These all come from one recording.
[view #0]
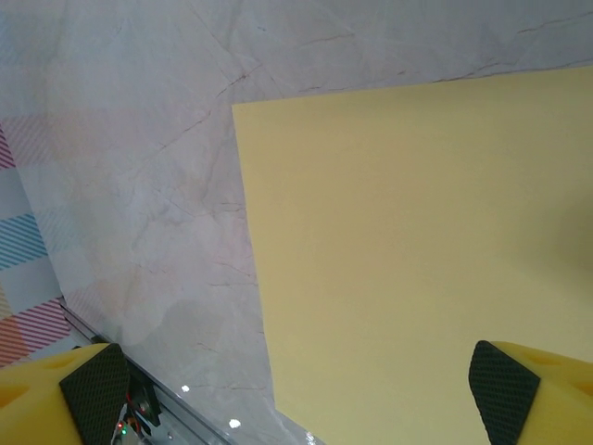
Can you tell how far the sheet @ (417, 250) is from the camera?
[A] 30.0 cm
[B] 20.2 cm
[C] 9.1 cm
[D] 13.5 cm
D
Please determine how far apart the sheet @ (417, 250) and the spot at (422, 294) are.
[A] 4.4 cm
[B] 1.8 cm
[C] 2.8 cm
B
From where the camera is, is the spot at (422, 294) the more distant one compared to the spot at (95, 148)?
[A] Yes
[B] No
B
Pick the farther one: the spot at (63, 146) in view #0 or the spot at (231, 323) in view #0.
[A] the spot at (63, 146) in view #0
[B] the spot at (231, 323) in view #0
A
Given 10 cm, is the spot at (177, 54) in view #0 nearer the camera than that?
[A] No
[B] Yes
A
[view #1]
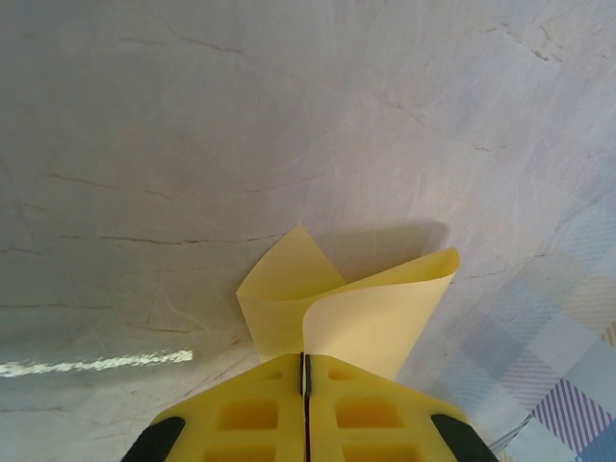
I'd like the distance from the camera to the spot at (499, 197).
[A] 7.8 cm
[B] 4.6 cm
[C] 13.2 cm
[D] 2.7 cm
C
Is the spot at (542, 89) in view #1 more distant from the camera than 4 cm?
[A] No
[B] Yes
B
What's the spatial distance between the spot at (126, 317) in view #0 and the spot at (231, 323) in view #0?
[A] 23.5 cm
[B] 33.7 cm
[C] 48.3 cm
A
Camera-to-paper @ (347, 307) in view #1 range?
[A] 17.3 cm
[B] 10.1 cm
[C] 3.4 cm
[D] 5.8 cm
B
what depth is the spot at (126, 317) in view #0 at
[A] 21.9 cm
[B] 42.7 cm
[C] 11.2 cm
B
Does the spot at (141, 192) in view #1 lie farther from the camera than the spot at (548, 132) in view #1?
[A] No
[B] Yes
A
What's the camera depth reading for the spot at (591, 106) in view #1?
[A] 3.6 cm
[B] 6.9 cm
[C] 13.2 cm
C
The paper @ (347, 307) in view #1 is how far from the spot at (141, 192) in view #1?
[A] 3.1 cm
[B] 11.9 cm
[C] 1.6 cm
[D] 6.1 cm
D
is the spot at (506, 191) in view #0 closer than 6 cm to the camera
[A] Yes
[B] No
B
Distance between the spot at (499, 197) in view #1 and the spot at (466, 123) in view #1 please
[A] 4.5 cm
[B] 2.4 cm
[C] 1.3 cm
A
